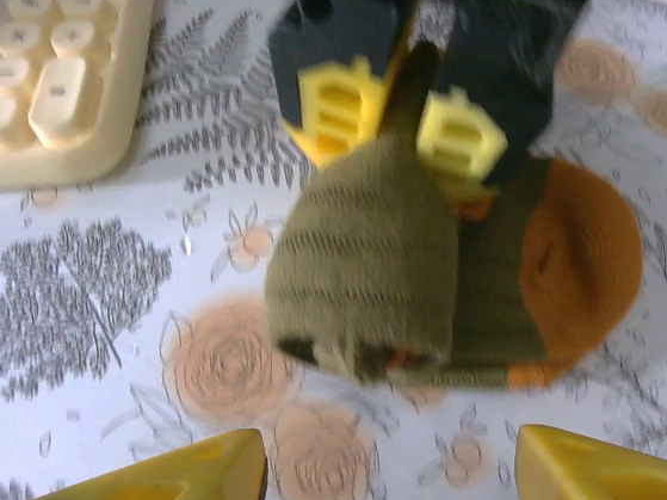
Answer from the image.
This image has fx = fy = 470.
**Which direction, left or right, aligns the end effector with the pale yellow calculator located at (75, 42)?**
Left.

**What's the along-axis gap between the gripper tips and the pale yellow calculator located at (75, 42) (centimetres)?**
~11.9 cm.

**In the eye-in-hand camera, how far vertically is the pale yellow calculator located at (75, 42) from the gripper's approach line (centimetres)?**
Up 7.7 cm.

